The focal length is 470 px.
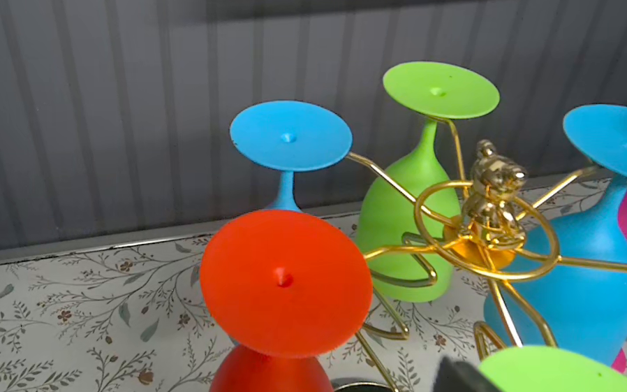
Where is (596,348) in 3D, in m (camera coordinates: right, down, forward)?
(0.179, 0.089, 0.380)

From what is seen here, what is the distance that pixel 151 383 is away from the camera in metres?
0.496

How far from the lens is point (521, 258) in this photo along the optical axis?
285 millimetres

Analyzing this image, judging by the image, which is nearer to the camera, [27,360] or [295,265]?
[295,265]

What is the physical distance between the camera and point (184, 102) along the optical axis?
568mm

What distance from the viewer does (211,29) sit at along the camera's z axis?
52.1 centimetres

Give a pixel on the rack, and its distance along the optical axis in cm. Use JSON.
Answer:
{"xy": [492, 202], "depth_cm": 26.1}

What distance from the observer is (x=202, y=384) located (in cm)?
50.5

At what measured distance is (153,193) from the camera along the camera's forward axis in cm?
63.7

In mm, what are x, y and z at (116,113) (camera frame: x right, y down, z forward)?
(-246, -94, 545)

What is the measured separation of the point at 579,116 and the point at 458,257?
0.434ft

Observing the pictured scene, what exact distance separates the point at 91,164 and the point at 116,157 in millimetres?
35

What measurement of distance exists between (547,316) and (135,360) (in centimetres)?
38.3

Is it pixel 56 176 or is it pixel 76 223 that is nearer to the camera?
pixel 56 176

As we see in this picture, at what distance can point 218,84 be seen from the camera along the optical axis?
568 millimetres

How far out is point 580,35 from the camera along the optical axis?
0.705 m

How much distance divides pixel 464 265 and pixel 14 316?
0.506 meters
